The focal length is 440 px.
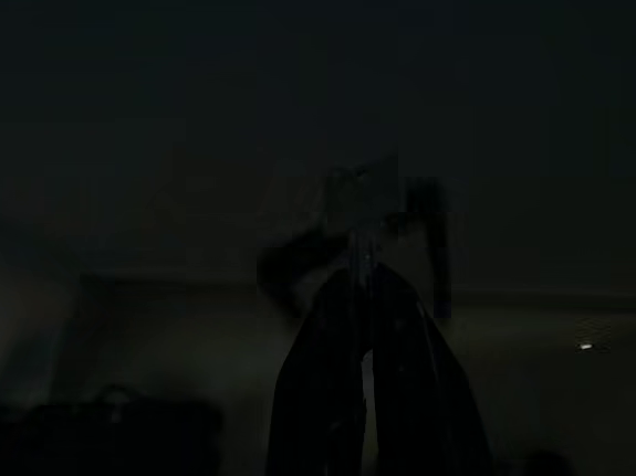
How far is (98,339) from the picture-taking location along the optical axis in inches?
31.76

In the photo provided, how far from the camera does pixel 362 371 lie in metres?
0.09

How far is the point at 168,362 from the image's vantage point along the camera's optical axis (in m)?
0.79

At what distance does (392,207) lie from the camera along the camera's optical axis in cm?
11.8

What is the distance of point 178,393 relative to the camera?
30.32 inches

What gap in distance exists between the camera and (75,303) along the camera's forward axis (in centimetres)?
80.3

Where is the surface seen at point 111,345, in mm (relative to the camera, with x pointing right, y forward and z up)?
(-370, 803, -192)

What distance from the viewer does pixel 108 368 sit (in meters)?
0.79

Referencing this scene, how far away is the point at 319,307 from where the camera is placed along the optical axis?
0.10 meters

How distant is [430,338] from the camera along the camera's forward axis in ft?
0.27
